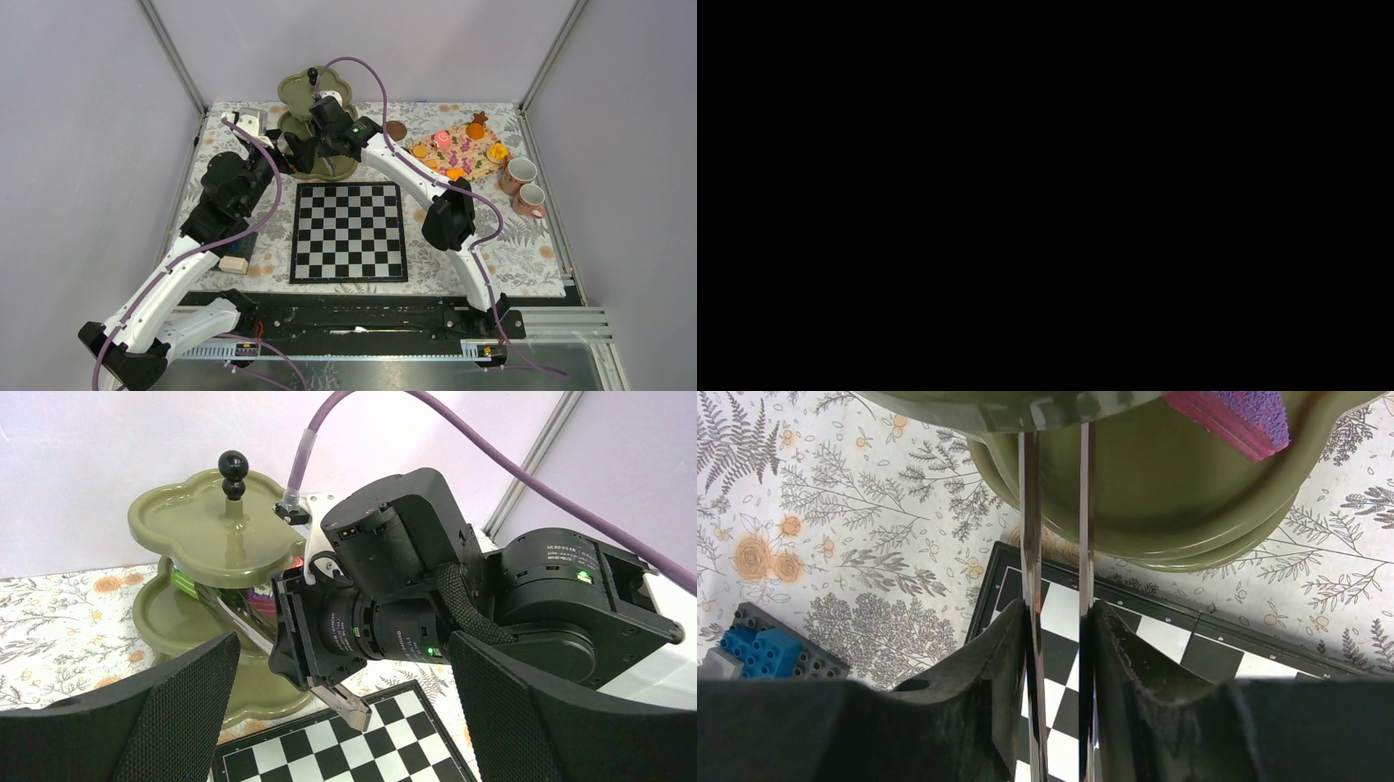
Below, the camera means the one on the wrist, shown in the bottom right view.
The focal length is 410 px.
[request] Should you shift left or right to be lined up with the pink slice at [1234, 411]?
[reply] Right.
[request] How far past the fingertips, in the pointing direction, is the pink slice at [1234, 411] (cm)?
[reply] 4.6cm.
